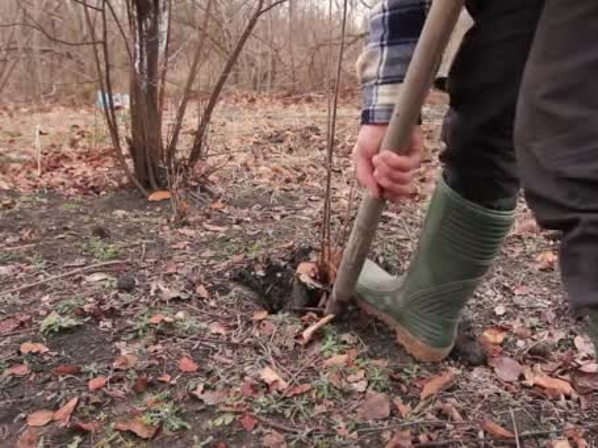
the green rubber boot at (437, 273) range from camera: 1.5m
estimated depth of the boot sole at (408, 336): 1.6m
